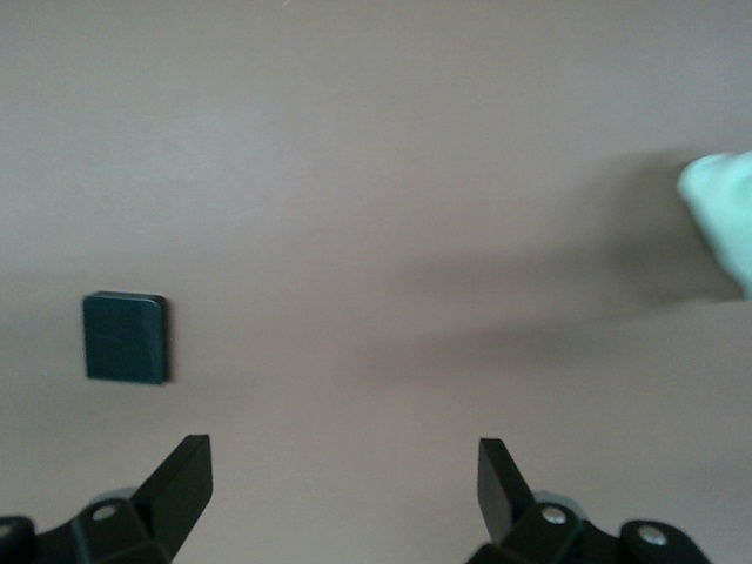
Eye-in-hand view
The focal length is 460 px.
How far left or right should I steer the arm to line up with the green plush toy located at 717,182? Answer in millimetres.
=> 270 mm to the right, approximately.
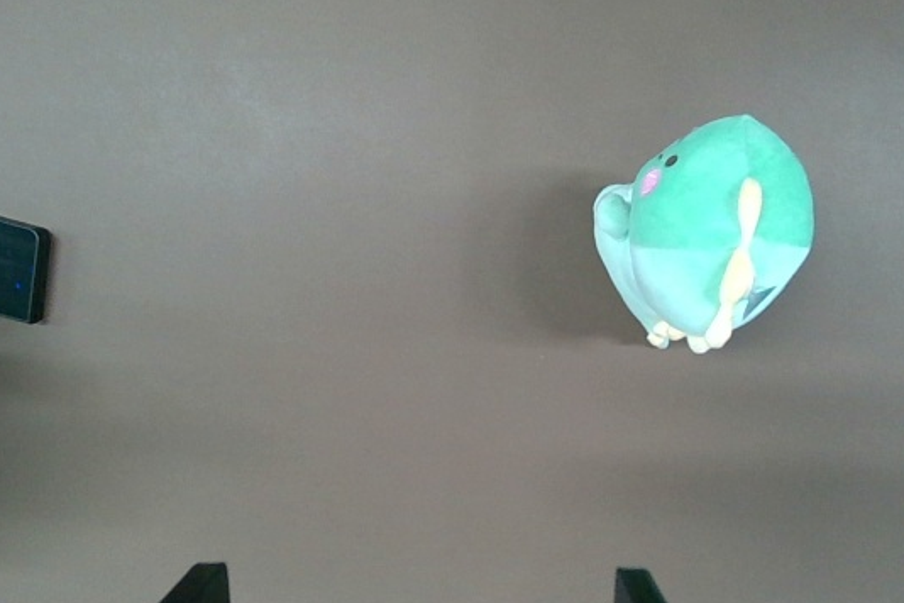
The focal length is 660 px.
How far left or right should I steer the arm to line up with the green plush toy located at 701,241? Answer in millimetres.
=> 138 mm to the right, approximately.
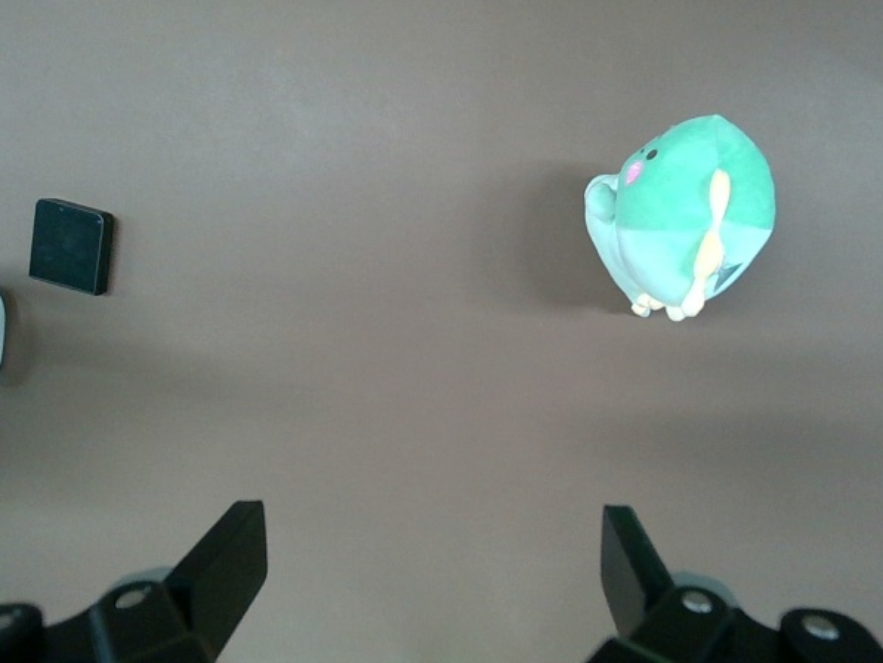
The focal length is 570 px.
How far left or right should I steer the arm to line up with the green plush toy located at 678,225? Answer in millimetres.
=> 140 mm to the right, approximately.
